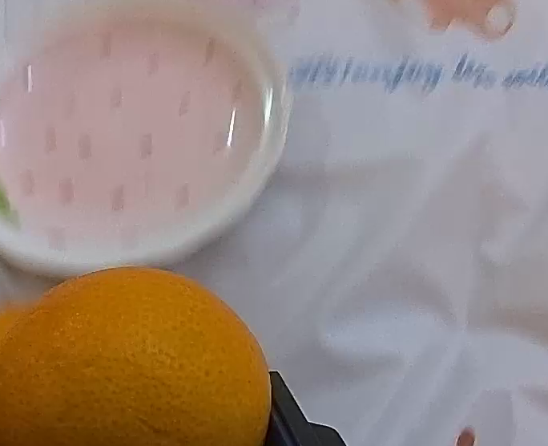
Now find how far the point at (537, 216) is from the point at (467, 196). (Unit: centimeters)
4.4 centimeters
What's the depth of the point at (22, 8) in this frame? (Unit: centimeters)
32.9 centimeters
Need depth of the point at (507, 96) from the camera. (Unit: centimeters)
29.0 centimeters
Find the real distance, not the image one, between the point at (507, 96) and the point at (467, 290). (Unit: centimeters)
13.5 centimeters
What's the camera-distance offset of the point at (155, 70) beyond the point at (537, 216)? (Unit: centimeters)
6.0 centimeters
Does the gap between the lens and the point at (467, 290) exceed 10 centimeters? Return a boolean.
True
